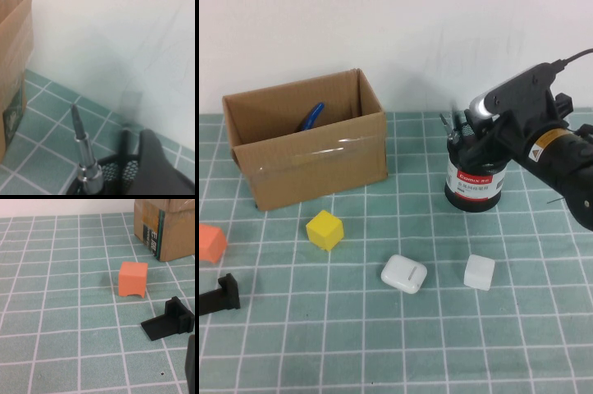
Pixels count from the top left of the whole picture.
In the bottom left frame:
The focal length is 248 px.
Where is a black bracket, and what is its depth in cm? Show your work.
Location: (168, 318)
Endpoints: (151, 340), (187, 309)
Apparent span = sqrt((187 - 151)^2 + (340 - 309)^2) = 48 px
Real span ≈ 5.5 cm
Depth = focal length * real span / apparent span = 248 * 5.5 / 48 = 28.4 cm
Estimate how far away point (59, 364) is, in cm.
26.8
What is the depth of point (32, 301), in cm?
34.7
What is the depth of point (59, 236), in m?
0.493
